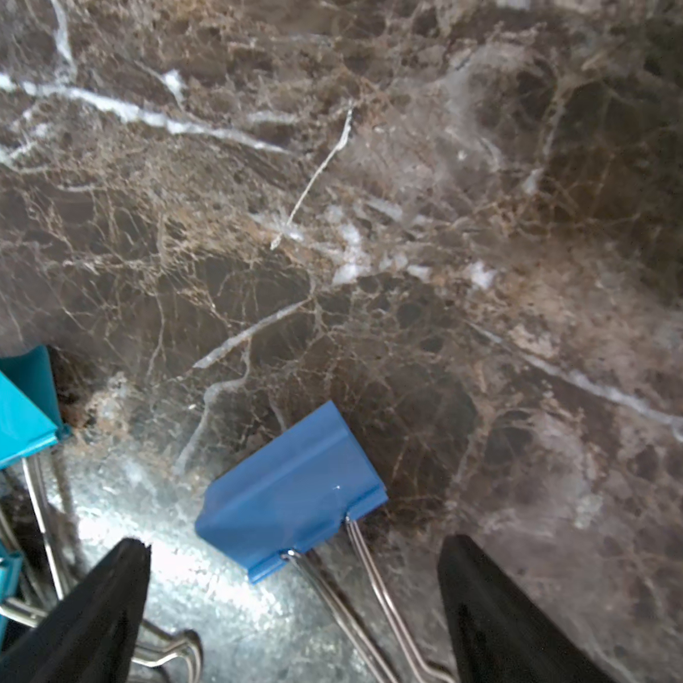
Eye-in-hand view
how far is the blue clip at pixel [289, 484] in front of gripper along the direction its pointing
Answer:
20 mm
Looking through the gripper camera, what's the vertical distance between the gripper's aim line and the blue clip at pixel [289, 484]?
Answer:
up 4 mm
